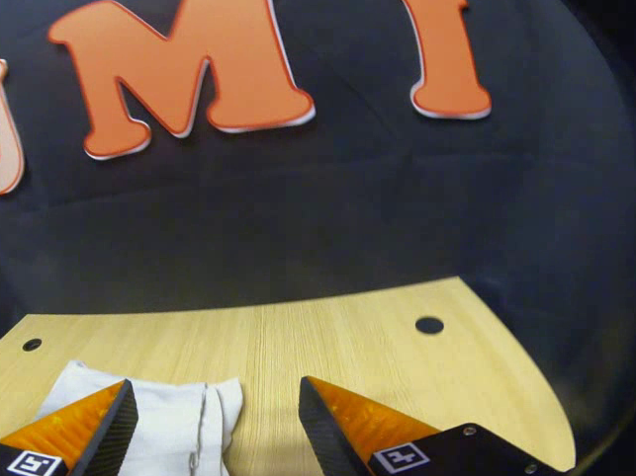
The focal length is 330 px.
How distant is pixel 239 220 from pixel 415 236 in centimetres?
33.6

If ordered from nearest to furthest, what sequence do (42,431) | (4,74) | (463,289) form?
(42,431) → (4,74) → (463,289)

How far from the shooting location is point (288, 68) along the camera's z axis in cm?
40.2

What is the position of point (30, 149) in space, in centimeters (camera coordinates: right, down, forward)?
(-48.2, -19.4, 36.3)

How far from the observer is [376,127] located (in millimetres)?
475

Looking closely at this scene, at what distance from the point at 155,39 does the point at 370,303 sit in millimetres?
641

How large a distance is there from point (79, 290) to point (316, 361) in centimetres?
52.9

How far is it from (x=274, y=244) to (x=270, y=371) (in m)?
0.247

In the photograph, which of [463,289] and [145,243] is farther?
[463,289]

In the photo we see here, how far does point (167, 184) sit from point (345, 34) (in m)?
0.399

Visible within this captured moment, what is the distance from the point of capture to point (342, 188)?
0.520m

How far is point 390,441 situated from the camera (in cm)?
9.0

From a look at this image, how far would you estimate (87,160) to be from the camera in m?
0.404

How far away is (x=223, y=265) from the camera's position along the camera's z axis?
1.846 ft

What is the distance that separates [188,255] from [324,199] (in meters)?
0.269

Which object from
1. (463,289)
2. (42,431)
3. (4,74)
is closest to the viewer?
(42,431)

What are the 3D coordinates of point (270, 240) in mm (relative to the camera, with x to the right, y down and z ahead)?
(-83, 5, 551)

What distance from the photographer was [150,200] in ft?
1.533

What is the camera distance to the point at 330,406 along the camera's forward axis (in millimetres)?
117

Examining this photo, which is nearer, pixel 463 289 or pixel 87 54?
pixel 87 54

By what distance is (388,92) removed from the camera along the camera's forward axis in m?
0.447

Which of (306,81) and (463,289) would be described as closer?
(306,81)

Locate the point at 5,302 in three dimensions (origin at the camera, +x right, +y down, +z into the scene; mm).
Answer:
(-792, 196, 505)
